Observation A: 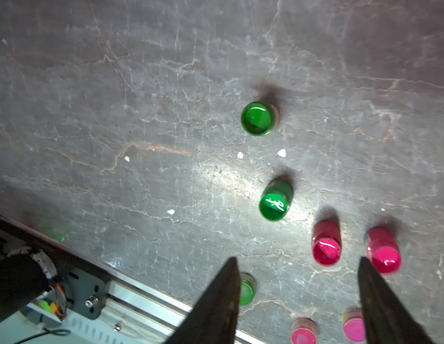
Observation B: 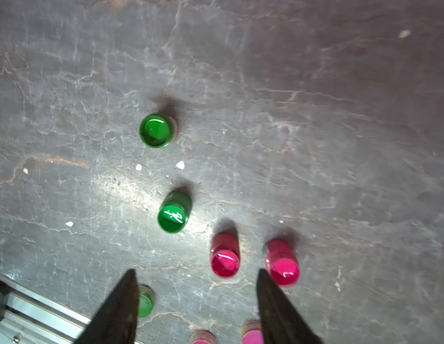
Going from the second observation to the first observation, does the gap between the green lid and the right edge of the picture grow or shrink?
shrink
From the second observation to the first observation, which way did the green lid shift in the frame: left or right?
right
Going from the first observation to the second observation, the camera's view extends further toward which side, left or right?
right
